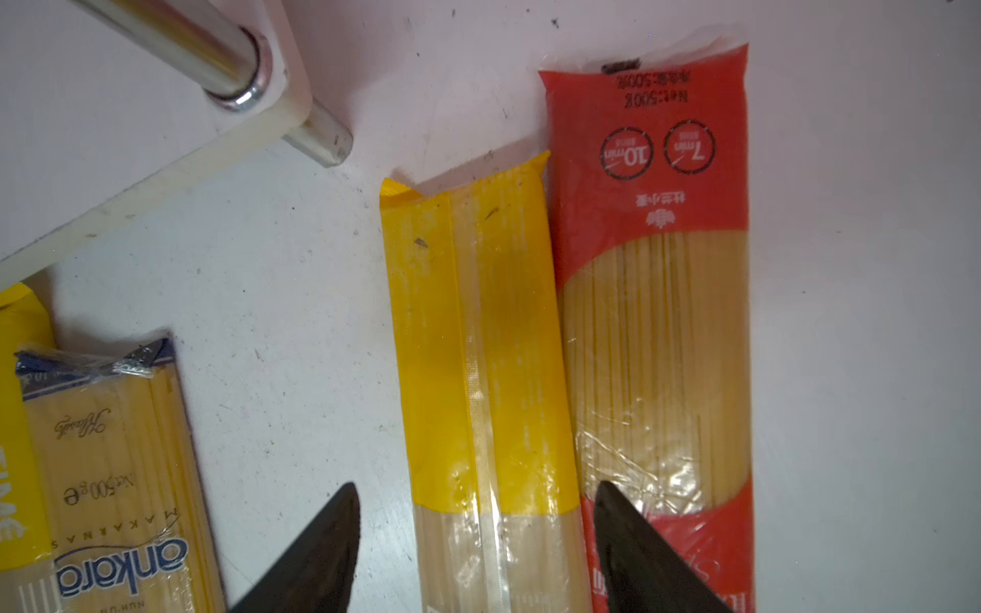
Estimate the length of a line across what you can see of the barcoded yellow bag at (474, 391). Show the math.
Physical size ≈ 7.9 cm
Opposite edges: (401, 398), (564, 383)
Size in the image = sqrt((564 - 401)^2 + (398 - 383)^2) = 164 px
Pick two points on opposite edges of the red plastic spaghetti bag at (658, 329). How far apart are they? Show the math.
Physical size ≈ 7.6 cm
Opposite edges: (562, 331), (748, 329)
Size in the image = sqrt((748 - 562)^2 + (331 - 329)^2) = 186 px
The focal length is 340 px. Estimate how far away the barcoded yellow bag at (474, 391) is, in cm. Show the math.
Distance = focal length * physical size / size in the image = 340 * 7.9 / 164 = 16.4 cm
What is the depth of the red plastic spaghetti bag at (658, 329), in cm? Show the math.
Distance = focal length * physical size / size in the image = 340 * 7.6 / 186 = 13.9 cm
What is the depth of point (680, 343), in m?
0.14
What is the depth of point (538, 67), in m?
0.18
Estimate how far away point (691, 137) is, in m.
0.14
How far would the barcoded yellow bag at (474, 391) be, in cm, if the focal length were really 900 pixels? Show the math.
Distance = focal length * physical size / size in the image = 900 * 7.9 / 164 = 43.4 cm
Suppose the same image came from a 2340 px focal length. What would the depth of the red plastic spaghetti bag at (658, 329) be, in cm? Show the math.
Distance = focal length * physical size / size in the image = 2340 * 7.6 / 186 = 95.6 cm
